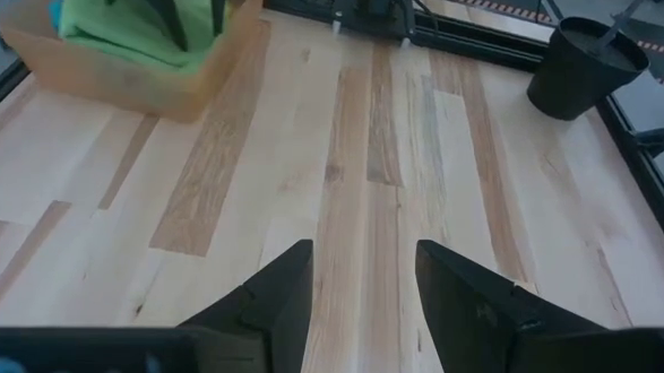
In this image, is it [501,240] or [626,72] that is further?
[626,72]

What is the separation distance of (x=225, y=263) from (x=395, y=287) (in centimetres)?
14.4

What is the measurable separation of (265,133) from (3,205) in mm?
228

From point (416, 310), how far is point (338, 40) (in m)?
0.395

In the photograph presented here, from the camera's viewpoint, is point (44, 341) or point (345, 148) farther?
point (345, 148)

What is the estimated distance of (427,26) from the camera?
1.886ft

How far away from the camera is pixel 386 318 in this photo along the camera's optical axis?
29.7 centimetres

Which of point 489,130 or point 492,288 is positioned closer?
point 492,288

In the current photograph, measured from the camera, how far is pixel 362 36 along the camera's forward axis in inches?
21.71

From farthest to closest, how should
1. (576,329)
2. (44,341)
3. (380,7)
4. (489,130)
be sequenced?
(380,7), (489,130), (576,329), (44,341)

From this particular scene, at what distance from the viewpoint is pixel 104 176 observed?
0.323 meters

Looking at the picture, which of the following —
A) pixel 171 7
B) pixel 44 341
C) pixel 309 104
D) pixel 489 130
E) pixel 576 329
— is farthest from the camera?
pixel 489 130

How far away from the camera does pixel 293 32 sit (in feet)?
1.716

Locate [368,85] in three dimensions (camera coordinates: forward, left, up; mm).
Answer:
(482, -47, 132)

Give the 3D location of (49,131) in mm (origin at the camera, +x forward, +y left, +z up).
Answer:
(339, 265, 51)

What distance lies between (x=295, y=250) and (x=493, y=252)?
1.034ft

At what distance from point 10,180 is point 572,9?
13.033 ft

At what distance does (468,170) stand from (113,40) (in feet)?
1.252

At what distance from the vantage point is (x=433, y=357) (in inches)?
11.24

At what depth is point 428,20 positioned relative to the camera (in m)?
0.582

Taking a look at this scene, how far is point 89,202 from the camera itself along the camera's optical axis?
0.999ft

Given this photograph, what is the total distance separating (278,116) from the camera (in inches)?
16.20

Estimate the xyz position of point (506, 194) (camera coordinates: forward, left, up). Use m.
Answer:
(0.410, -0.195, -0.010)
